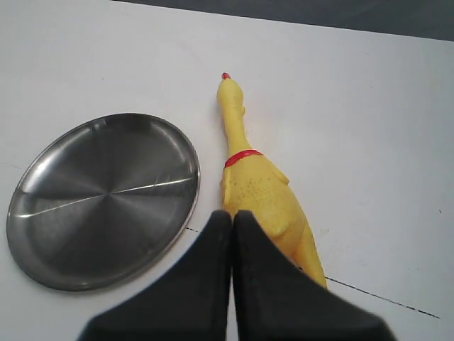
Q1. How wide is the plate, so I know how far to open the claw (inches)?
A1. Approximately 10.3 inches.

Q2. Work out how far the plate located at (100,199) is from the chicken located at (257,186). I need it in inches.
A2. Somewhere around 9.0 inches.

